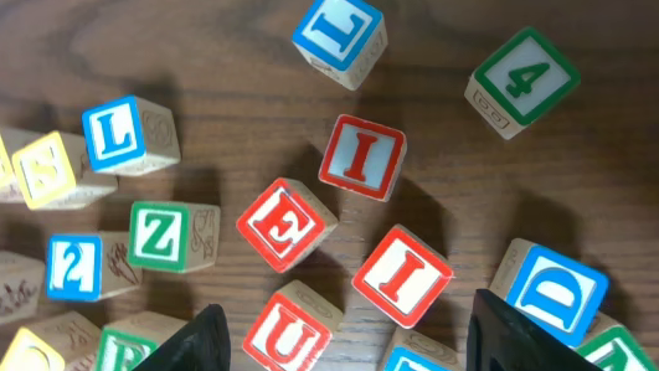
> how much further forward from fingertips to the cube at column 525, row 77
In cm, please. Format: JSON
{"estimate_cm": 8.9}
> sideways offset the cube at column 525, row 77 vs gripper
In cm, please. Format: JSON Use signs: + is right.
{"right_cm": 7.3}
